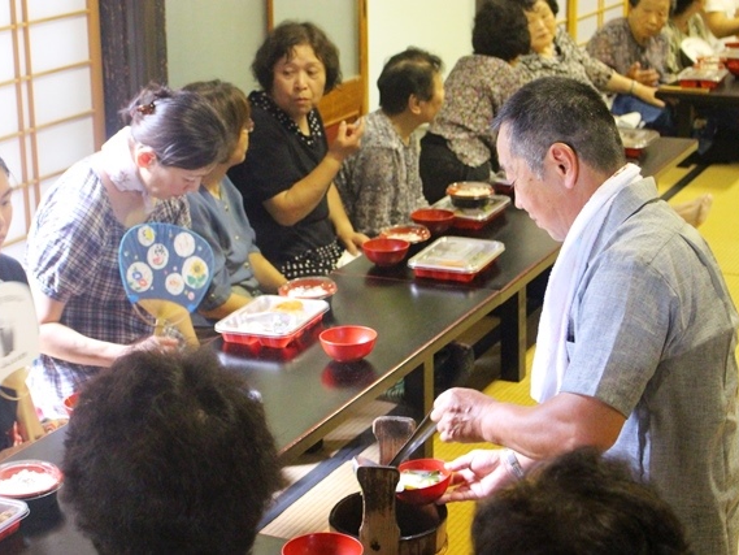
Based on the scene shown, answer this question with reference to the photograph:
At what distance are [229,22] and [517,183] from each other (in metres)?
3.30

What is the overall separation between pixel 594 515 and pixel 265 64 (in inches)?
129

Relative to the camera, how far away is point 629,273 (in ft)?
6.57

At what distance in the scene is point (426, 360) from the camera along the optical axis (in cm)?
339

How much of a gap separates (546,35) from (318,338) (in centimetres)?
301

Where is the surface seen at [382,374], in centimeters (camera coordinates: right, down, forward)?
(3, 23, 291)

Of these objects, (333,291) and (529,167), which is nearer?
(529,167)

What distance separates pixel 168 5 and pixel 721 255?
2.79 meters

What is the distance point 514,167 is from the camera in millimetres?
2215

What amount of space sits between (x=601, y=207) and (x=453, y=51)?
18.8ft

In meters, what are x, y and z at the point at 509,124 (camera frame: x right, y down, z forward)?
(0.26, -0.28, 2.21)

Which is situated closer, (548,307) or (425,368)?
(548,307)

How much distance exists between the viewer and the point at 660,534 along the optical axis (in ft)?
3.59

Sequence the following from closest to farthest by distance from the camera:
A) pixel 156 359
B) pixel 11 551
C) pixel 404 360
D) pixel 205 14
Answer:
1. pixel 156 359
2. pixel 11 551
3. pixel 404 360
4. pixel 205 14

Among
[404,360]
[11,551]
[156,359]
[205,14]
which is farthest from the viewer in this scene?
[205,14]

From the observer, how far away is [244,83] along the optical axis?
5.44 m

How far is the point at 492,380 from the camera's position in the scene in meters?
4.45

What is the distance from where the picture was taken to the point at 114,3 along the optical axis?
14.7 ft

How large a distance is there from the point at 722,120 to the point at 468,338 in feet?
11.2

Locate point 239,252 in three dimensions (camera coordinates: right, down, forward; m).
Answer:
(-0.42, -0.08, 3.88)

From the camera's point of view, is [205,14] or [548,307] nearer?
[548,307]

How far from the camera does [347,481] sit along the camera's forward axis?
370 centimetres

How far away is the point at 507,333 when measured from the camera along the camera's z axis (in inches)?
173
